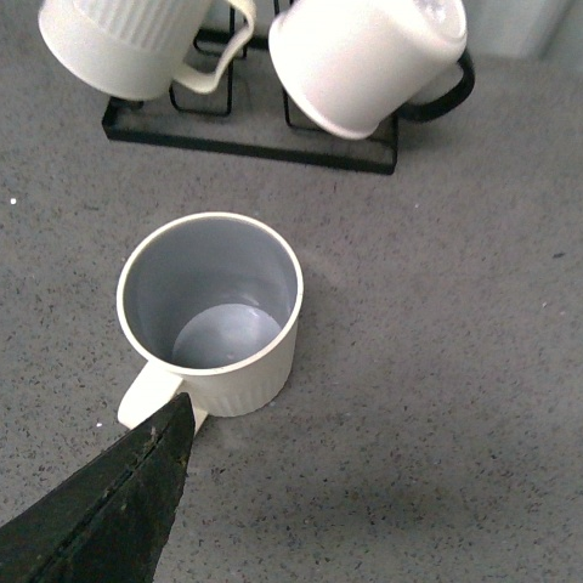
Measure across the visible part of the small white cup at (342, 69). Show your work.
Physical size ≈ 9.9 cm
Endpoints: (276, 69), (445, 69)
Apparent size = 445 - 276 = 169 px
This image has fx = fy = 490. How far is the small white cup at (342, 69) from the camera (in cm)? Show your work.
Distance from the camera = focal length · physical size / apparent size = 490 · 9.9 / 169 = 28.7 cm
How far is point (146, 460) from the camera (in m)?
0.078
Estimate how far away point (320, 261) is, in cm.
33.9
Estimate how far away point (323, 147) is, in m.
0.386
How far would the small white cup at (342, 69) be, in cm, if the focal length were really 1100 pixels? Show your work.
Distance from the camera = focal length · physical size / apparent size = 1100 · 9.9 / 169 = 64.4 cm
